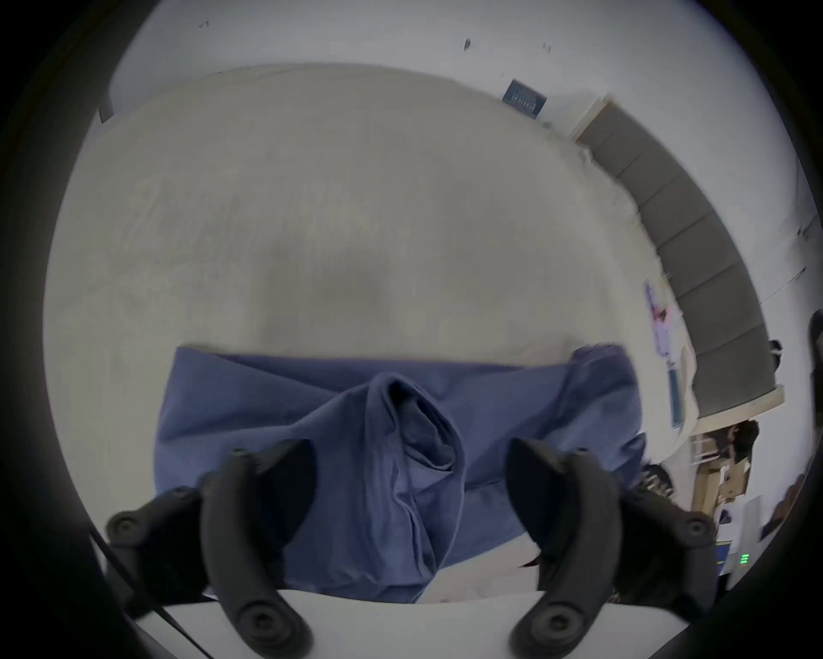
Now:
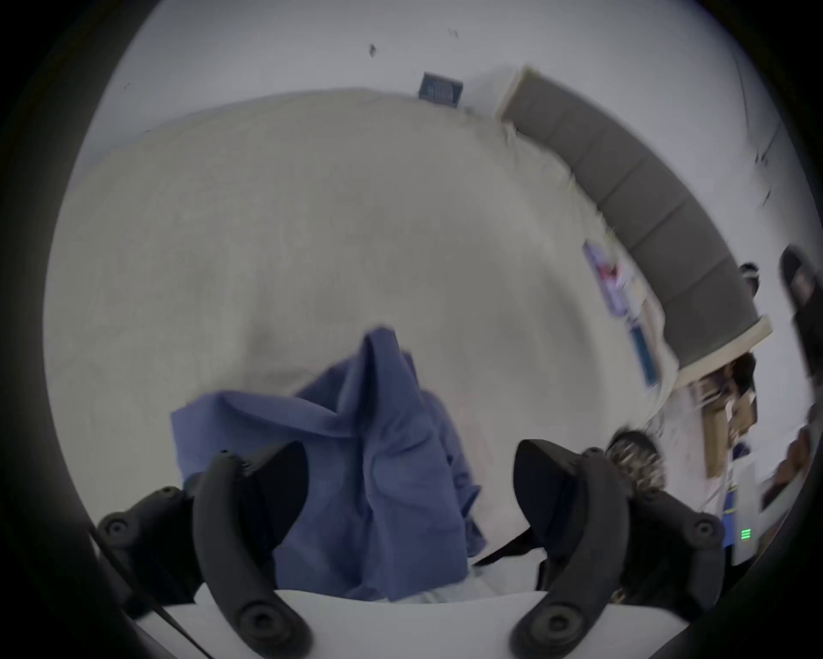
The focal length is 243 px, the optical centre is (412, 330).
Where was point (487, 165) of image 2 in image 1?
[571, 186]
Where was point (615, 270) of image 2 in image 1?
[664, 313]
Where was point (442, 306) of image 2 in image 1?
[543, 312]
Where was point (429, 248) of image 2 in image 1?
[534, 254]
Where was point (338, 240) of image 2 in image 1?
[458, 223]
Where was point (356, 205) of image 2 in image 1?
[471, 193]
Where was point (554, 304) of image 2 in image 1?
[618, 333]
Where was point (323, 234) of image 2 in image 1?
[444, 213]
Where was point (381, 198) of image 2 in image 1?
[492, 193]
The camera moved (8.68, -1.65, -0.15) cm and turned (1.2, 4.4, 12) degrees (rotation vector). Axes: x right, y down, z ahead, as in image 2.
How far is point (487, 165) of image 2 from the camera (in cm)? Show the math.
In image 1: (571, 186)
Lens distortion: too large to triangulate
Depth by eye ≈ 43.7 cm
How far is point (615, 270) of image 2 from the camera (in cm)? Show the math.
In image 1: (664, 313)
Lens distortion: too large to triangulate
Depth by eye ≈ 40.2 cm
